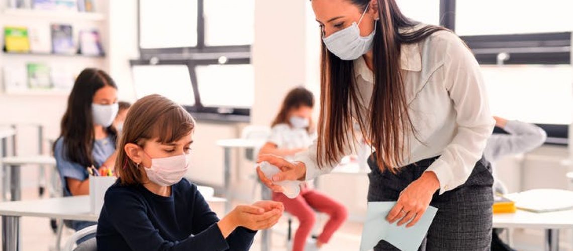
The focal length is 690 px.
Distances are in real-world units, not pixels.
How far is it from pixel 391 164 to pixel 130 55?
5.93 metres

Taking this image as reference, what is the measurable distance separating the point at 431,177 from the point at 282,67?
3.93 metres

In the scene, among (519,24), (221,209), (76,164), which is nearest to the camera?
(76,164)

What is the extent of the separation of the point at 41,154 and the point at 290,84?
2.21 metres

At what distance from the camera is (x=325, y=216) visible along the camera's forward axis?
517 centimetres

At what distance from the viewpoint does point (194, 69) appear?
648cm

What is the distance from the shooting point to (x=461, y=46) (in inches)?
58.9

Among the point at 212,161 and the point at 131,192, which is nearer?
the point at 131,192

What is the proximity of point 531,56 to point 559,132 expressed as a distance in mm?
490

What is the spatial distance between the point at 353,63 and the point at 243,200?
169 inches

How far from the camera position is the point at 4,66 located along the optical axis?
6418 mm

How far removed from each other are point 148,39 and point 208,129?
1.53m

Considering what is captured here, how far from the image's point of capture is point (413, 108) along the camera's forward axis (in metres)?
1.54

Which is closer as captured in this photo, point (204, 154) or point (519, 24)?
point (519, 24)

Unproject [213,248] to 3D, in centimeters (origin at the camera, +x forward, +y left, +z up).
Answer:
(154, 16, -27)

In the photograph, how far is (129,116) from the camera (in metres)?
1.72

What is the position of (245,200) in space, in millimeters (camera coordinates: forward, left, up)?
(5848, 348, -635)

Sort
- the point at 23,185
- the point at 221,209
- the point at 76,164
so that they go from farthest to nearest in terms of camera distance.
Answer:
the point at 23,185 → the point at 221,209 → the point at 76,164

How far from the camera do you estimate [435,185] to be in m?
1.43

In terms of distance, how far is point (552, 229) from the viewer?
237cm

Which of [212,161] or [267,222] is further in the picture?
[212,161]

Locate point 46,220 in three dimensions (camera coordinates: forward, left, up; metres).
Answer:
(5.07, 1.77, -0.70)

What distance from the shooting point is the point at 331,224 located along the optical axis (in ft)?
12.4
